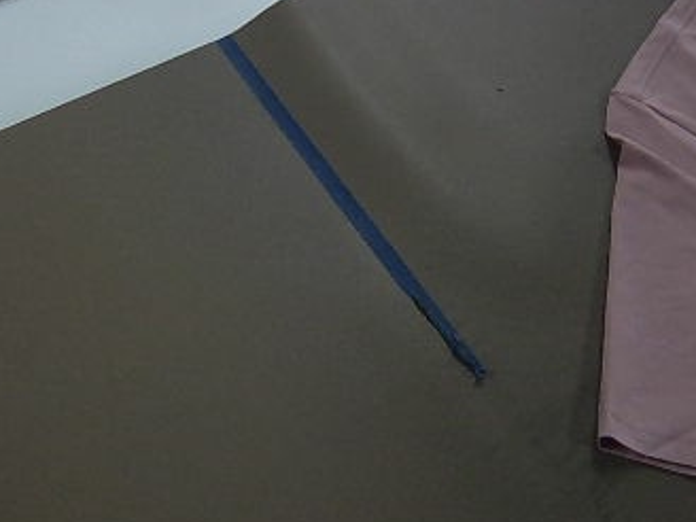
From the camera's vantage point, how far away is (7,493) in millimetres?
439

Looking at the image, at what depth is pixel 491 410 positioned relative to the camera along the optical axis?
1.575 ft

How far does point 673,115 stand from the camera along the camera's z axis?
0.576m

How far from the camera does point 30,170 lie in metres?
0.522

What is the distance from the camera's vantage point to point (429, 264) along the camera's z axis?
51.6 cm

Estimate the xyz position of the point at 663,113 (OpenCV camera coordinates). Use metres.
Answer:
(0.179, -0.085, 0.575)

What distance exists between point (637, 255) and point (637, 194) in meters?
0.039

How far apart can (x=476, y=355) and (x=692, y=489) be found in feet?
0.370

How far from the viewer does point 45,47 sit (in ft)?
2.284

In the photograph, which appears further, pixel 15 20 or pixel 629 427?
pixel 15 20

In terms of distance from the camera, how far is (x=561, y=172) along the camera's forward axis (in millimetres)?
553

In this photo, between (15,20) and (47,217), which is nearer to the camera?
(47,217)

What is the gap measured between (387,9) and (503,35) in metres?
0.072

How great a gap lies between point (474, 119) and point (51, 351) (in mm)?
265

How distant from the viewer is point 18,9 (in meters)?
0.712

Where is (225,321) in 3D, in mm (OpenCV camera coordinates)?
(-61, 30, 490)

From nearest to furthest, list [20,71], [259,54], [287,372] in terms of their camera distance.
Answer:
1. [287,372]
2. [259,54]
3. [20,71]

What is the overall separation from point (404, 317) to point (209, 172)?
132 millimetres

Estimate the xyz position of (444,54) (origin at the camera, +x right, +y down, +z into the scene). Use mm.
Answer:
(57, -123, 588)

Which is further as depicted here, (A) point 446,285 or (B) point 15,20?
(B) point 15,20

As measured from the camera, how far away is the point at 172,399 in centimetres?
46.8

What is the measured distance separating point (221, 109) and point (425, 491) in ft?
0.778

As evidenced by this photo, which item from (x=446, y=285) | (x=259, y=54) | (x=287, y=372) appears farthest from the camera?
(x=259, y=54)
